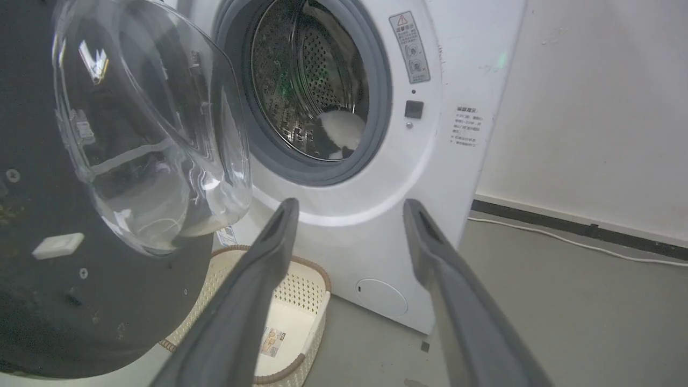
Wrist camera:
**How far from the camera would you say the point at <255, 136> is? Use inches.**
21 inches, roughly.

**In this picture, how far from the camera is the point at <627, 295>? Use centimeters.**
Maybe 62 centimeters.

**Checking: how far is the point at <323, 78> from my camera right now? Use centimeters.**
Approximately 76 centimeters.

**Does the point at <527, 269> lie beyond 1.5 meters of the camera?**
no

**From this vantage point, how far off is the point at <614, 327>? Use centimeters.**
Somewhere near 56 centimeters.

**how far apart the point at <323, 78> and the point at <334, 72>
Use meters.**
About 0.03 meters.

